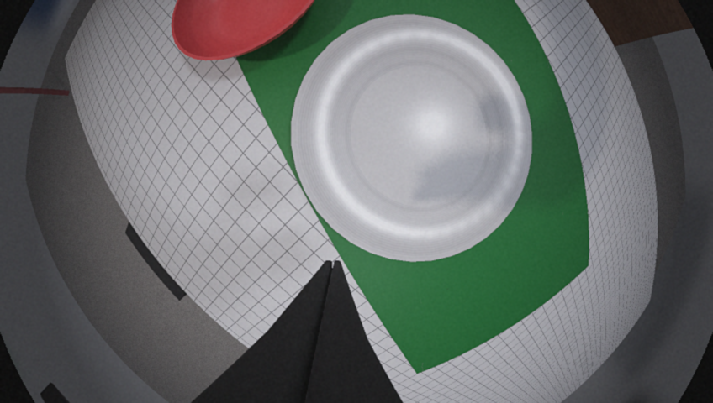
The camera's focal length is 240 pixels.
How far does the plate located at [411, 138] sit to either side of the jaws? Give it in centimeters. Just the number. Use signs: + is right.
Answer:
5
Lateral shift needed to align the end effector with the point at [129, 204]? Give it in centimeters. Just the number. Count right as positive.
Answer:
-28
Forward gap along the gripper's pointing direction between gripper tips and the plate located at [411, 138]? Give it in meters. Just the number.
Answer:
0.10
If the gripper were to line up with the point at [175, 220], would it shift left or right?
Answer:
left
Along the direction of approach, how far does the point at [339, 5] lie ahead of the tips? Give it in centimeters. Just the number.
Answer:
10
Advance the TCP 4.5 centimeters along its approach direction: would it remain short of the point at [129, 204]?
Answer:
yes
